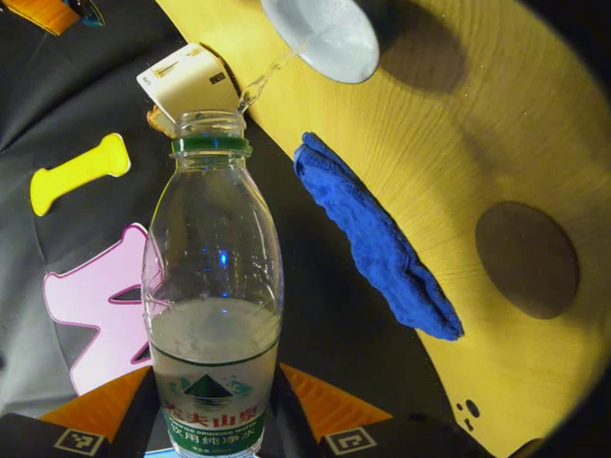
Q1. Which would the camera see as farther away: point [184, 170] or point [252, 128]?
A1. point [252, 128]

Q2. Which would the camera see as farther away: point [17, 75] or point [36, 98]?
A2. point [36, 98]

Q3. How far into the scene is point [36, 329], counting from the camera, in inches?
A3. 15.1

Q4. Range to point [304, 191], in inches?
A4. 21.9

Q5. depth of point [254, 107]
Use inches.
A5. 21.5

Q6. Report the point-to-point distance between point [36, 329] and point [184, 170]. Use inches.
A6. 26.0

